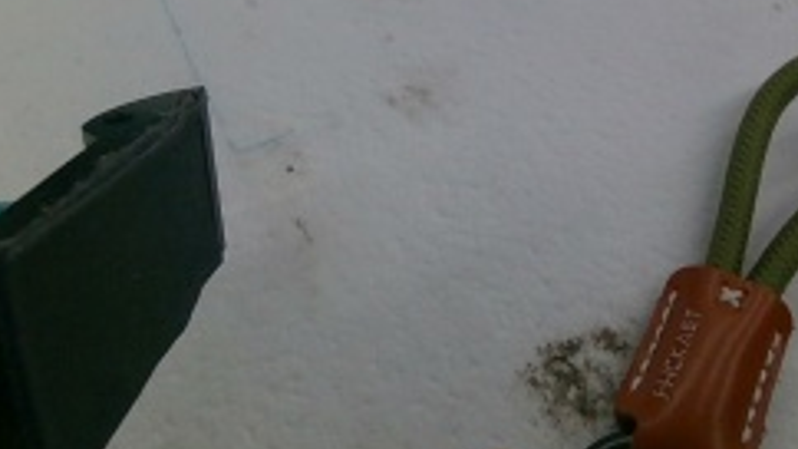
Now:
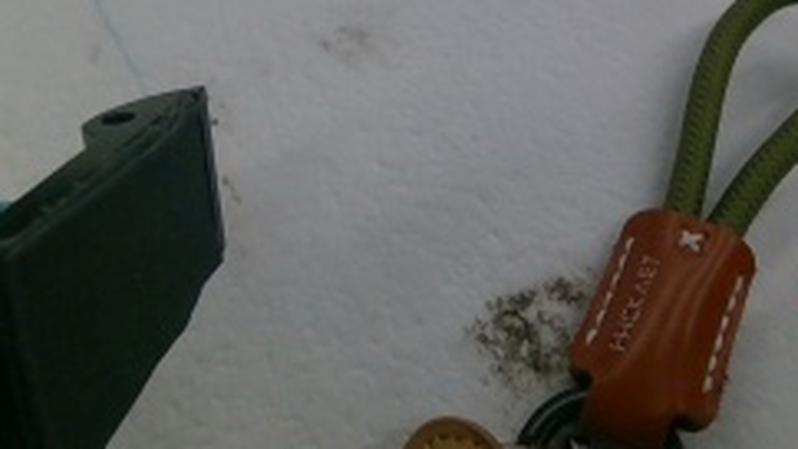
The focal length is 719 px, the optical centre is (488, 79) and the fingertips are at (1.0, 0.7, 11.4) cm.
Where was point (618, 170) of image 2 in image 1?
[662, 228]
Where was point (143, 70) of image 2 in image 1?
[228, 120]
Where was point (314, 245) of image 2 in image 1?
[379, 287]
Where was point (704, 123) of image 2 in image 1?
[744, 186]
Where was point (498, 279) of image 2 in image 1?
[548, 326]
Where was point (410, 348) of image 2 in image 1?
[465, 387]
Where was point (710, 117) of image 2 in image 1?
[750, 180]
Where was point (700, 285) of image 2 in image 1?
[740, 339]
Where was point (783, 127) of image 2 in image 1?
out of view
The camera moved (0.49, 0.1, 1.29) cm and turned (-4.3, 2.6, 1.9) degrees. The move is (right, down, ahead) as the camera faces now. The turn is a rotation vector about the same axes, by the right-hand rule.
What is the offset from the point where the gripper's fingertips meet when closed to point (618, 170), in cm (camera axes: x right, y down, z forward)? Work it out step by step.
In image 1: (662, 228)
Lens distortion: small
With the camera's turn undone = (662, 228) rotated by (4.3, -2.6, -1.9) degrees = (630, 166)
Parallax in x = 630 - 618 = 12 px
Pixels from centre = 630 - 488 = 142 px
Depth = (focal length · move right - pixels from centre · move ahead) / parallax = (719 · 0.49 - 142 · 1.29) / 12 = (352.31 - 183.18) / 12 = 169.13 / 12 = 14.1 cm
Right of the camera = (x - centre x) · depth / focal length = (618 - 488) · 14.1 / 719 = 2.5 cm
Down from the camera = (y - centre y) · depth / focal length = (170 - 79) · 14.1 / 719 = 1.8 cm
Offset = (right, down, depth) - fingertips = (2.5, 1.8, 14.1) - (1.0, 0.7, 11.4) = (1.5, 1.1, 2.7) cm
If I closed now, would that point be between the fingertips? no
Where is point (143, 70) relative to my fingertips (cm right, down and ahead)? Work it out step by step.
In image 1: (228, 120)
Lens distortion: small
With the camera's turn undone = (228, 120) rotated by (4.3, -2.6, -1.9) degrees = (192, 76)
Parallax in x = 192 - 143 = 49 px
Pixels from centre = 192 - 488 = -296 px
Depth = (focal length · move right - pixels from centre · move ahead) / parallax = (719 · 0.49 - (-296) · 1.29) / 49 = (352.31 - (-381.84)) / 49 = 734.15 / 49 = 15.0 cm
Right of the camera = (x - centre x) · depth / focal length = (143 - 488) · 15.0 / 719 = -7.2 cm
Down from the camera = (y - centre y) · depth / focal length = (70 - 79) · 15.0 / 719 = -0.2 cm
Offset = (right, down, depth) - fingertips = (-7.2, -0.2, 15.0) - (1.0, 0.7, 11.4) = (-8.2, -0.9, 3.6) cm
If I closed now, would that point be between the fingertips? no
